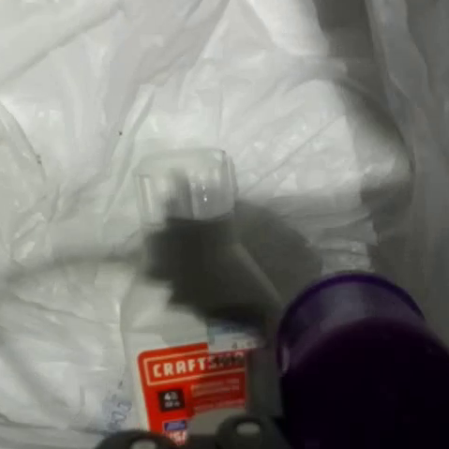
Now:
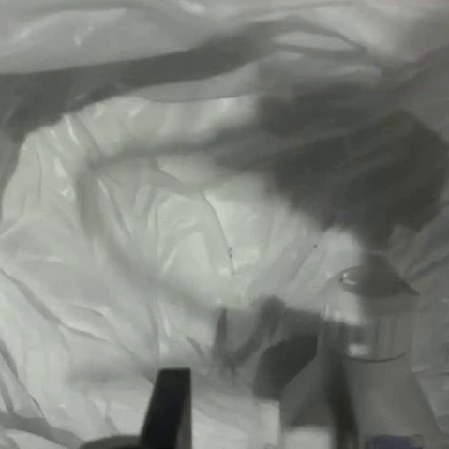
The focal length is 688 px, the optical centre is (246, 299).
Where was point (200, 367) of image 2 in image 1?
[32, 294]
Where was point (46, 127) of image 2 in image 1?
out of view
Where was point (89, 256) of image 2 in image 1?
out of view
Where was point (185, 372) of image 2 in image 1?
on the gripper
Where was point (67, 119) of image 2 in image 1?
out of view
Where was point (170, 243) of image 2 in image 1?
out of view
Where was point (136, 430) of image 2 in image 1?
out of view
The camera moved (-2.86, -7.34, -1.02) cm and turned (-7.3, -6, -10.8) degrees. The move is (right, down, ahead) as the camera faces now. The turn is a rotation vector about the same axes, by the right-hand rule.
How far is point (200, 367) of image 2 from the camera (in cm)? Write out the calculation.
Same point in image 1: (32, 294)
Lens distortion: small
With the camera's turn undone = (32, 294) rotated by (7.3, 6, 10.8) degrees = (119, 175)
Parallax in y = 175 - 367 = -192 px
Pixels from centre = 175 - 299 = -124 px
Depth = (focal length * move down - pixels from centre * move ahead) / parallax = (688 * (-7.34) - (-124) * (-1.02)) / (-192) = (-5049.92 - 126.48) / (-192) = -5176.4 / (-192) = 27.0 cm
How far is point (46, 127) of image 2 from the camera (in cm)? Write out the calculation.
Same point in image 1: out of view, so can't triangulate
Estimated depth: about 22.8 cm
